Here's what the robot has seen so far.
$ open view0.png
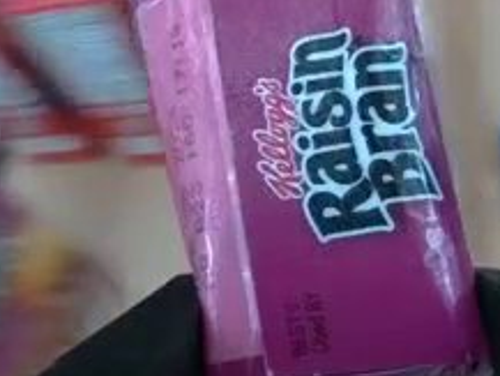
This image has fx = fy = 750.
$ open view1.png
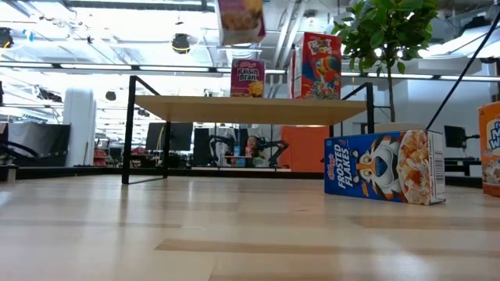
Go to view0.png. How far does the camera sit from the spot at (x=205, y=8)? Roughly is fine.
The distance between the camera and the spot at (x=205, y=8) comes out to 109 mm.

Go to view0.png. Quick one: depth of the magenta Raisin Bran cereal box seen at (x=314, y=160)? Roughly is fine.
The distance between the lens and the magenta Raisin Bran cereal box seen at (x=314, y=160) is 102 mm.

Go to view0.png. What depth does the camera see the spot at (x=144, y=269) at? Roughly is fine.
The estimated depth of the spot at (x=144, y=269) from the camera is 355 mm.

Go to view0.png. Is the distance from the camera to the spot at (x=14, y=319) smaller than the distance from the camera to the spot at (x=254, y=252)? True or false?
false

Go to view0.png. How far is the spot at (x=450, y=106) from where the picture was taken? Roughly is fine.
Seen from the camera, the spot at (x=450, y=106) lies at a depth of 509 mm.

